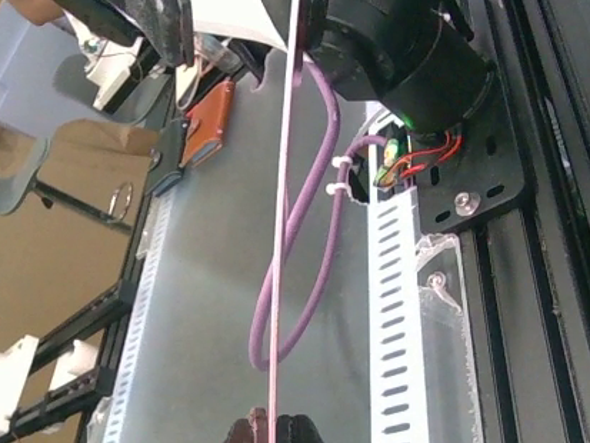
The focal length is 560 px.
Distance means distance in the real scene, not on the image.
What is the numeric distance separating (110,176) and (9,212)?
957 millimetres

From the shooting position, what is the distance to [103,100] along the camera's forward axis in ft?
4.288

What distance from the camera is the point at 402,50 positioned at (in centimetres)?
31.0

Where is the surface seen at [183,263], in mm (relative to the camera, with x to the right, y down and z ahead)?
(-128, 49, 636)

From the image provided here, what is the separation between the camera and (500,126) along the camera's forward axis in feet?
1.141

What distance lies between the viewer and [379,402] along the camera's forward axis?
12.97 inches

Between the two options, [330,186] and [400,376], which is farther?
[330,186]

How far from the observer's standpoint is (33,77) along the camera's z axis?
328.9 cm

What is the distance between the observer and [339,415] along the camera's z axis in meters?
0.350

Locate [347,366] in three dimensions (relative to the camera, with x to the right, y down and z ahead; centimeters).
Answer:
(3.4, 9.5, 36.4)

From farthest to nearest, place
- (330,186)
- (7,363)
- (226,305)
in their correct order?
(7,363) → (226,305) → (330,186)

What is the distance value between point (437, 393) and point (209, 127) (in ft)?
1.644

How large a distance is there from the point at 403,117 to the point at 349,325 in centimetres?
14.2

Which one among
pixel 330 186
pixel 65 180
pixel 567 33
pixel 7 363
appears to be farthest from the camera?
pixel 65 180

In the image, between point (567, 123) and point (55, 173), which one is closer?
point (567, 123)

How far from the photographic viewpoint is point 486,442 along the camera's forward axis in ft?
0.884

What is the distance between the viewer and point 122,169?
312.3cm

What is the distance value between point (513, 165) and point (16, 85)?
350.8 cm

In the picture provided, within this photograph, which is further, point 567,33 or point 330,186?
point 330,186

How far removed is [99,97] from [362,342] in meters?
1.135

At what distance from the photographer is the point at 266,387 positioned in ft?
1.366

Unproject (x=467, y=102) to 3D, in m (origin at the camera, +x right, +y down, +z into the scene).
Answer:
(0.107, -0.074, 0.360)

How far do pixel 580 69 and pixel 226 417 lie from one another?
1.129ft
